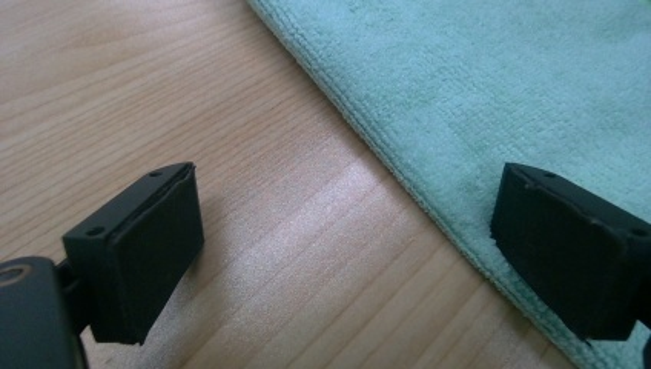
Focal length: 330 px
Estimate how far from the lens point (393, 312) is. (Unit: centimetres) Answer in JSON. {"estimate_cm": 9.2}
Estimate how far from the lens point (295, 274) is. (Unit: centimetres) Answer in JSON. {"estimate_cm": 9.5}
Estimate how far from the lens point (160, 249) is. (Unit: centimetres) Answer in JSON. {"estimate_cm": 7.0}
